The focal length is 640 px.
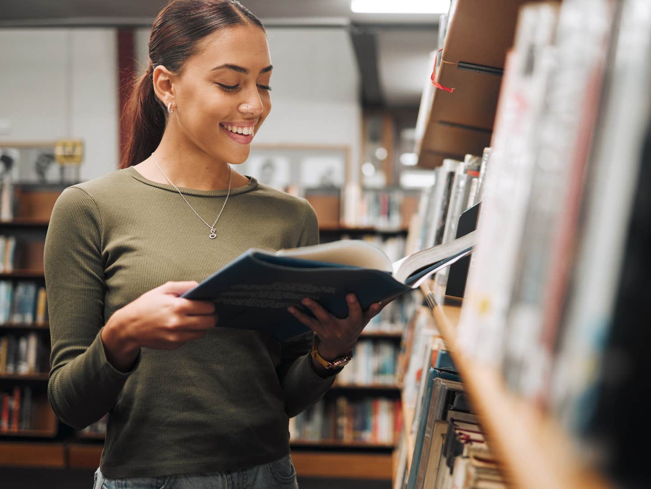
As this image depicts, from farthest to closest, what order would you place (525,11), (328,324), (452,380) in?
(452,380) > (328,324) > (525,11)

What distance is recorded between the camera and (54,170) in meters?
5.72

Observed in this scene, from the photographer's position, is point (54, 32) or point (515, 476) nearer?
point (515, 476)

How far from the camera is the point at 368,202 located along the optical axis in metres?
4.42

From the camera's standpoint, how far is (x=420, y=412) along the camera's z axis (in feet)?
4.42

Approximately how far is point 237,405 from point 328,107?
18.1ft

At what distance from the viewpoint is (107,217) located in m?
1.08

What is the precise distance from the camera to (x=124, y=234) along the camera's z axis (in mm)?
1089

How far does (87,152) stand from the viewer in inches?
230

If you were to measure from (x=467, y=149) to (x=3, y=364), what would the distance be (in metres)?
3.80

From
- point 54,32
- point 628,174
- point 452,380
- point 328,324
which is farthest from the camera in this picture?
point 54,32

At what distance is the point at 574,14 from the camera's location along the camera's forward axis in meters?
0.38

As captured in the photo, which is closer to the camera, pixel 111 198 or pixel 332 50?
pixel 111 198

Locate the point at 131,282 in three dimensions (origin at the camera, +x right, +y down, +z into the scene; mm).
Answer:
(-327, 64, 1064)

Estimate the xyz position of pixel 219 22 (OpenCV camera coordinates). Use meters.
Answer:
(-0.19, -0.40, 1.14)

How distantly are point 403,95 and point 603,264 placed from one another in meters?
6.98

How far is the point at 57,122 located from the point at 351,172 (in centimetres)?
282

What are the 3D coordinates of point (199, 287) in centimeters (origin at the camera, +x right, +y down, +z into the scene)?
(-15, 5, 76)

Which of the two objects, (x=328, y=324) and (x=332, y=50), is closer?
(x=328, y=324)

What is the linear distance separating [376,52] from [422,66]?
1036 mm

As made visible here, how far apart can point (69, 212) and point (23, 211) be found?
403 centimetres

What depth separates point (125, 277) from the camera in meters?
1.07

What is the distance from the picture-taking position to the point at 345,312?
0.95m
